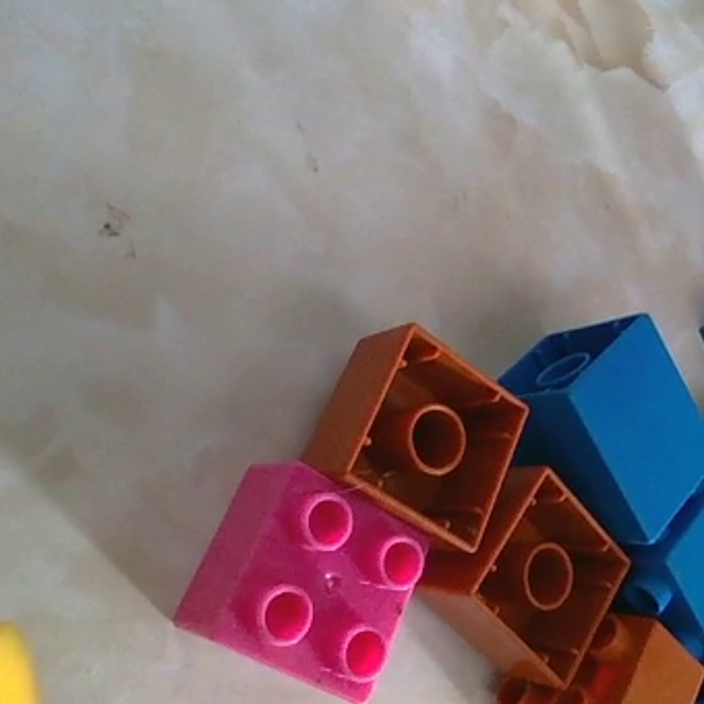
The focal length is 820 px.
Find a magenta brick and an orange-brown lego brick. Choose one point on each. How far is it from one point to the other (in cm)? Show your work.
Magenta brick: pixel (303, 584), depth ≈ 13.5 cm
Orange-brown lego brick: pixel (417, 429), depth ≈ 15.6 cm
Gap across the image ≈ 3.0 cm
Depth gap = 15.6 − 13.5 = 2.1 cm
Total distance = √(gap across the image² + depth gap²) = √(3.0² + 2.1²) = 3.7 cm
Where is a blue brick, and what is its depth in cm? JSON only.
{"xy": [616, 423], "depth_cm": 16.5}
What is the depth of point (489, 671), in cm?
17.8
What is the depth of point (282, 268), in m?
0.162
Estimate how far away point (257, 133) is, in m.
0.162
